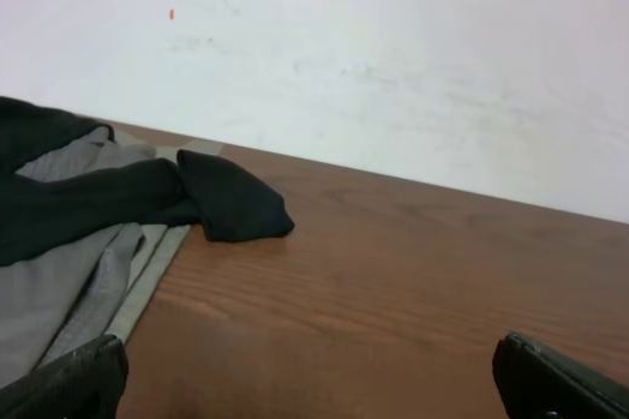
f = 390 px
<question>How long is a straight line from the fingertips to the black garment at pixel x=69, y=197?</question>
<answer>Straight-line range from the fingertips to the black garment at pixel x=69, y=197: 310 millimeters.</answer>
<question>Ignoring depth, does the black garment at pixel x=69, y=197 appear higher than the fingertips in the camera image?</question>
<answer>Yes.</answer>
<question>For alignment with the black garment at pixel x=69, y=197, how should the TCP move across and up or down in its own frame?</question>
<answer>In gripper coordinates, pointing the fingers straight at the black garment at pixel x=69, y=197 calls for a shift of 204 millimeters to the left and 56 millimeters down.</answer>
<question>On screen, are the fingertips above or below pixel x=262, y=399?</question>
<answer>In the 2D image, the fingertips are above pixel x=262, y=399.</answer>
